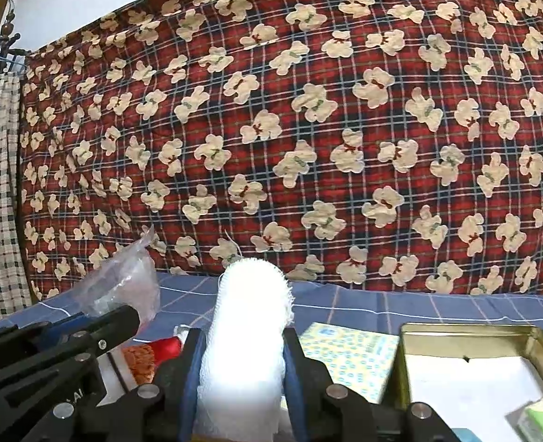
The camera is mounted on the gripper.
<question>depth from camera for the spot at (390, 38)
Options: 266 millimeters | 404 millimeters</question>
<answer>404 millimeters</answer>
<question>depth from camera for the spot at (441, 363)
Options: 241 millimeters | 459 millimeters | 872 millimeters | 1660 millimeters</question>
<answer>241 millimeters</answer>
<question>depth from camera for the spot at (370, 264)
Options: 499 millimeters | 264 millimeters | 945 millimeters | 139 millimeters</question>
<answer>499 millimeters</answer>
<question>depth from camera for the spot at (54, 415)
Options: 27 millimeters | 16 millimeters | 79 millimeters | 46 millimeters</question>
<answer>46 millimeters</answer>
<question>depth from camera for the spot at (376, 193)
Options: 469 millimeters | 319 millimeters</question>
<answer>469 millimeters</answer>
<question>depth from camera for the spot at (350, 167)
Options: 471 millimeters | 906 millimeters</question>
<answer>471 millimeters</answer>
